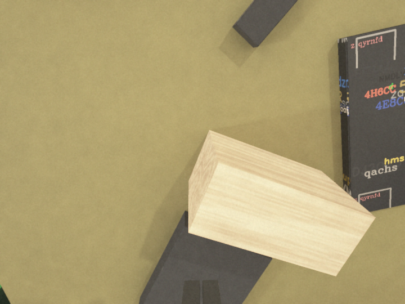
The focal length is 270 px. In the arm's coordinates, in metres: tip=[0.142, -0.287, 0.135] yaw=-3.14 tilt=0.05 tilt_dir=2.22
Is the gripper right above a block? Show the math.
Block: pixel (272, 206)
Where the gripper would land: (194, 156)
Gap right in the picture ≈ 0.058 m
Gap up in the picture ≈ -0.008 m
Picture right, in the arm's axes = (cos(yaw), sin(yaw)) = (cos(-3.14), sin(-3.14)) = (-1.000, -0.002)
Picture up, in the arm's axes = (-sin(yaw), cos(yaw)) = (0.002, -1.000)
Move = gap right * picture right + gap up * picture up = 0.058 * (-1.000, -0.002) + (-0.008) * (0.002, -1.000) = (-0.058, 0.008) m
New position = tip + move = (0.142, -0.287) + (-0.058, 0.008) = (0.084, -0.279) m
Length of the move = sqrt((-0.058)^2 + 0.008^2) = 0.059 m
Lined up (within 0.02 m)? 0.059 >= 0.02, so no
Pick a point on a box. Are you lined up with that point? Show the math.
Box: pixel (201, 266)
Where the gripper would land: (194, 156)
Gap right in the picture ≈ 0.005 m
Gap up in the picture ≈ -0.117 m
Picture right, in the arm's axes = (cos(yaw), sin(yaw)) = (cos(-3.14), sin(-3.14)) = (-1.000, -0.002)
Picture up, in the arm's axes = (-sin(yaw), cos(yaw)) = (0.002, -1.000)
Move = gap right * picture right + gap up * picture up = 0.005 * (-1.000, -0.002) + (-0.117) * (0.002, -1.000) = (-0.005, 0.117) m
New position = tip + move = (0.142, -0.287) + (-0.005, 0.117) = (0.137, -0.170) m
Length of the move = sqrt((-0.005)^2 + 0.117^2) = 0.117 m
Lined up (within 0.02 m)? 0.117 >= 0.02, so no
